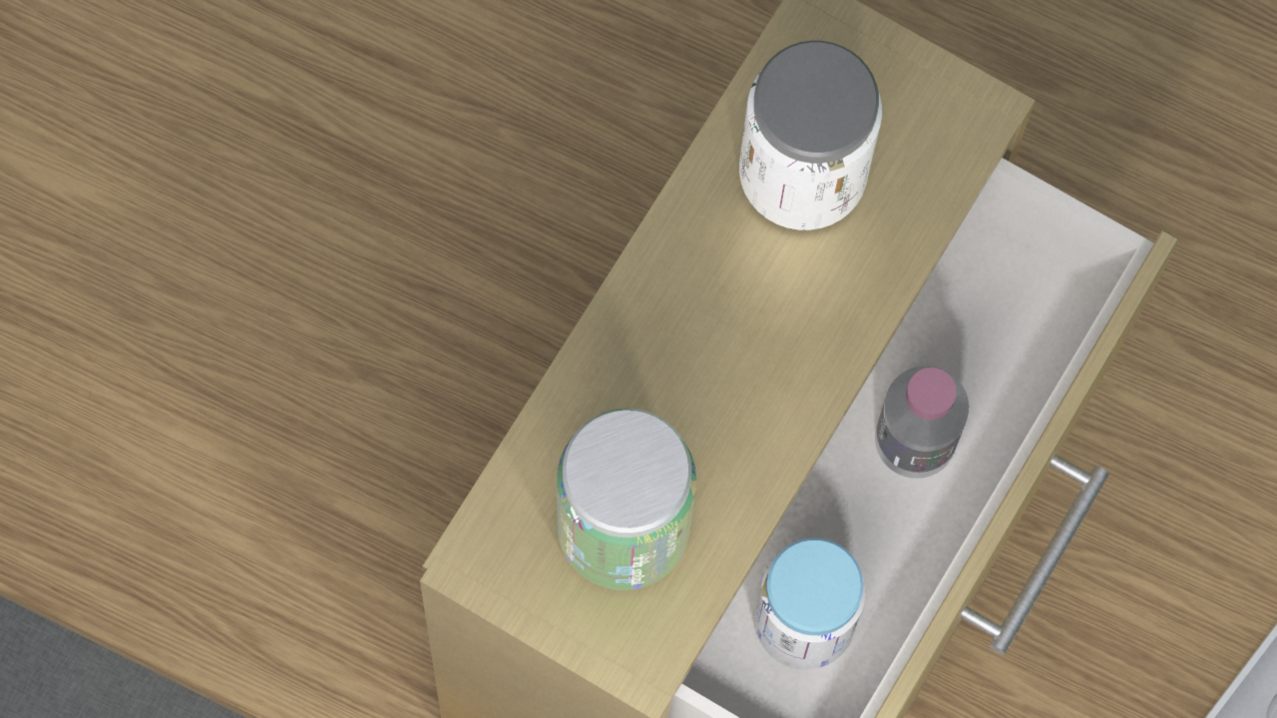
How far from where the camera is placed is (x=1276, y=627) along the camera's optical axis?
2566mm

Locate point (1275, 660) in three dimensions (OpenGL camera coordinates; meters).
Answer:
(0.457, -0.217, -2.633)

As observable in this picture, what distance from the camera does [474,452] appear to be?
2.670m

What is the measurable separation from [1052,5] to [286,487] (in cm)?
68.5

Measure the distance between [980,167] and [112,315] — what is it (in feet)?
2.433

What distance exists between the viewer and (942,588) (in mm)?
2229

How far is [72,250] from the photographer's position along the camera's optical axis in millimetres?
2709

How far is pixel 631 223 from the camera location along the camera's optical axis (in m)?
2.724

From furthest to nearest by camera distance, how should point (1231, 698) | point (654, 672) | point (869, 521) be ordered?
point (1231, 698) → point (869, 521) → point (654, 672)

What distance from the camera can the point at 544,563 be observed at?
218.5cm

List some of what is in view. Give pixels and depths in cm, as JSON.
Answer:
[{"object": "bottle", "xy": [921, 422], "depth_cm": 226.7}]

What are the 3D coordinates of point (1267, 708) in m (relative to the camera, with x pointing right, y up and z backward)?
(0.450, -0.250, -2.623)

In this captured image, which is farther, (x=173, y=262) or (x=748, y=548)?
(x=173, y=262)

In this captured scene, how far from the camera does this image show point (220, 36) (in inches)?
108.69

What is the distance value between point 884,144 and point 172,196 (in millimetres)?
675

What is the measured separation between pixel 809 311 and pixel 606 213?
0.514m

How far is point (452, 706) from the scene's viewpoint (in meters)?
2.504

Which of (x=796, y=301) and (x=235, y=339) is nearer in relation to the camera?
(x=796, y=301)
